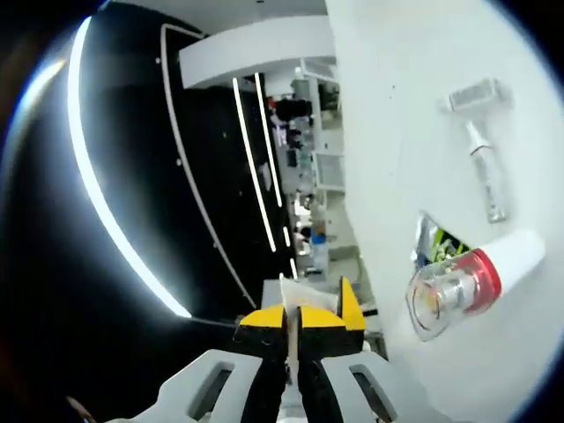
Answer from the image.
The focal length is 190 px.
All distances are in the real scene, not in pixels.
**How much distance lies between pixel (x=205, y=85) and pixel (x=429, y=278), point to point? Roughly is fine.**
342cm

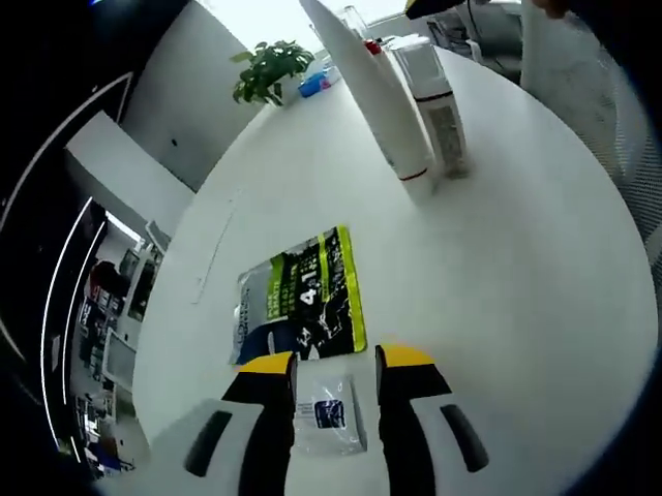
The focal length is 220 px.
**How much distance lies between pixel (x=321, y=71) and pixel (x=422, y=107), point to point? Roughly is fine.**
72cm

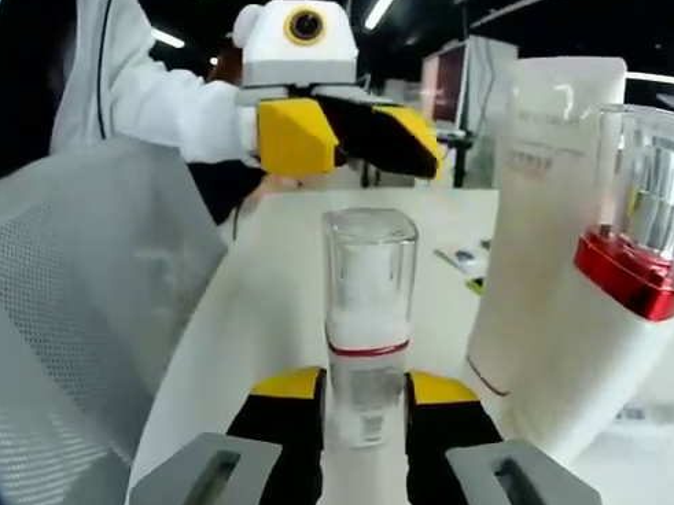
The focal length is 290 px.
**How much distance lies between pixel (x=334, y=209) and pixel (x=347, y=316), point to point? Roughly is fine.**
42cm

